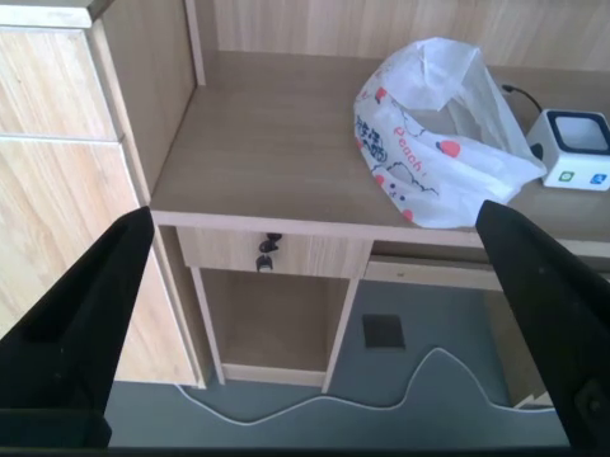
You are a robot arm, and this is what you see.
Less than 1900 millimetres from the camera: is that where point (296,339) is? Yes.
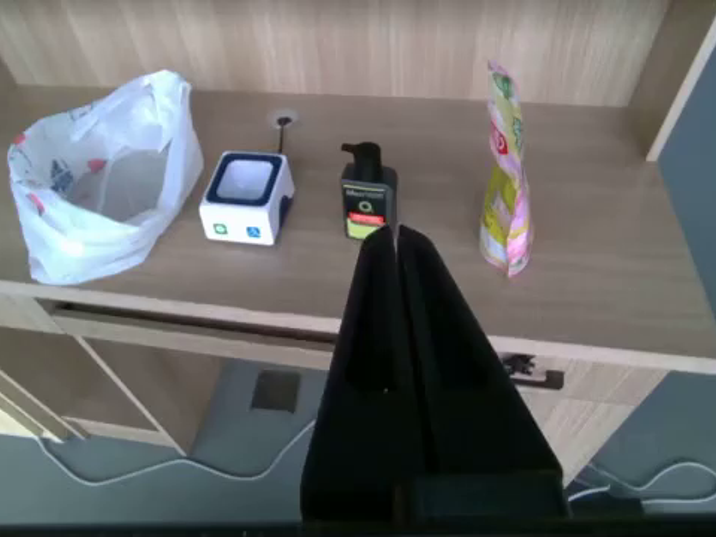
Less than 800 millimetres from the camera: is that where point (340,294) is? Yes.
